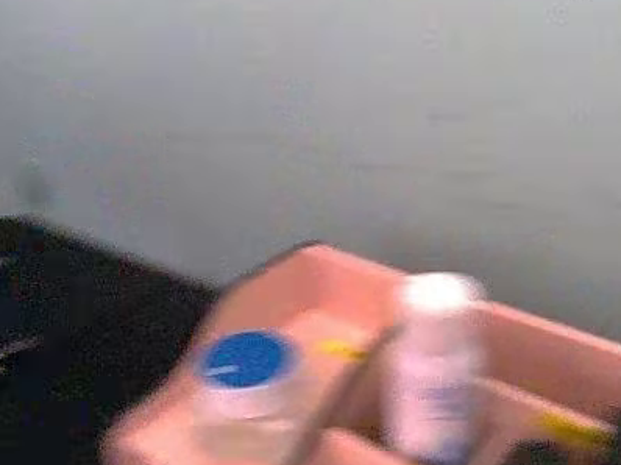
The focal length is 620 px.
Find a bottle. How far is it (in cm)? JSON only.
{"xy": [436, 362], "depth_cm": 28.4}
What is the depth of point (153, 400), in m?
0.37
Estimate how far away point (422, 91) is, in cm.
42.4
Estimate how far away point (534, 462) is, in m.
0.28
